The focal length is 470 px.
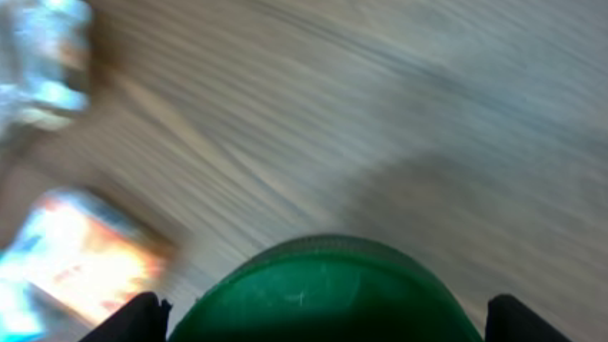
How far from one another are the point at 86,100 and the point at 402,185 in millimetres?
193

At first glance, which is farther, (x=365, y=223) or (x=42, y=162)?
(x=42, y=162)

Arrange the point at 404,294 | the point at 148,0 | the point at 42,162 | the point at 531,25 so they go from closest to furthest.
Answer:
the point at 404,294 → the point at 531,25 → the point at 148,0 → the point at 42,162

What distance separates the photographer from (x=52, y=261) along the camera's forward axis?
0.267m

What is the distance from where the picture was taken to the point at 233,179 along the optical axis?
0.873 ft

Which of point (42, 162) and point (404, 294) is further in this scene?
point (42, 162)

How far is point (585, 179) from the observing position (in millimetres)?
220

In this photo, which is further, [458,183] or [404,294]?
[458,183]

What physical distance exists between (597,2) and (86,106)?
28.5cm

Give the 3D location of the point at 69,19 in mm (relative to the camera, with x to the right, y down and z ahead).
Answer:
(-124, -81, 253)

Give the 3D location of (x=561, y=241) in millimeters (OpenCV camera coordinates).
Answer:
(130, 35, 226)

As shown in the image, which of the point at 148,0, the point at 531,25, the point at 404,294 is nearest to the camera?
the point at 404,294

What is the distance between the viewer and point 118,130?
281mm

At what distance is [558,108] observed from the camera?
0.219 metres

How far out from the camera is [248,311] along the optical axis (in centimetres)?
7.9

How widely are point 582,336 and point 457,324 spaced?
0.658 ft

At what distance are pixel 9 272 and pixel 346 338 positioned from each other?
268mm

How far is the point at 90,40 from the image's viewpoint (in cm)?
28.0

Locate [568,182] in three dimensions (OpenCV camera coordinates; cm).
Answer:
(13.2, 0.6, 22.2)

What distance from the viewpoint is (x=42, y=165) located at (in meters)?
0.297

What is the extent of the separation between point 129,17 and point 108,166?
88 millimetres

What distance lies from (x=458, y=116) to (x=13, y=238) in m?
0.282

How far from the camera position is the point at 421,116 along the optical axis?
0.236 meters
